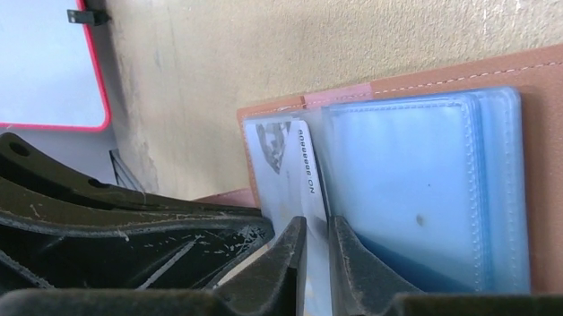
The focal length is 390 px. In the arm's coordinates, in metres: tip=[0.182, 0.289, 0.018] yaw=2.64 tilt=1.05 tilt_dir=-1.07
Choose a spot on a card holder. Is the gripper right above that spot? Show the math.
Card holder: at (420, 154)
Where the gripper would land: (322, 221)
Error right in the image ~ 0.046 m
Error up in the image ~ 0.041 m
Image right, in the arm's axes = (cos(yaw), sin(yaw)) = (cos(2.64), sin(2.64)) = (-0.877, 0.481)
Image up, in the arm's axes = (-sin(yaw), cos(yaw)) = (-0.481, -0.877)
Move = error right * image right + error up * image up = 0.046 * (-0.877, 0.481) + 0.041 * (-0.481, -0.877) = (-0.060, -0.014) m
New position = tip + move = (0.182, 0.289) + (-0.060, -0.014) = (0.122, 0.275) m
Length of the move = sqrt((-0.060)**2 + (-0.014)**2) = 0.062 m
Lined up (within 0.02 m)? 0.062 >= 0.02, so no
